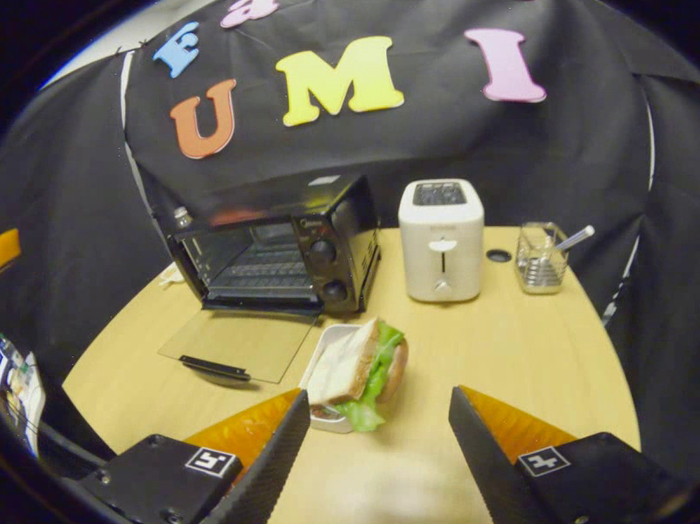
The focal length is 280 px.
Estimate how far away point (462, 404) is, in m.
0.123
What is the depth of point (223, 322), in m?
0.467
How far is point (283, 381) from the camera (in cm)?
33.8
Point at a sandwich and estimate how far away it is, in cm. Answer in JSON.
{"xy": [377, 355], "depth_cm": 23.5}
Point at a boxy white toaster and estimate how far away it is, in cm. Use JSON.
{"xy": [447, 258], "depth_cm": 38.4}
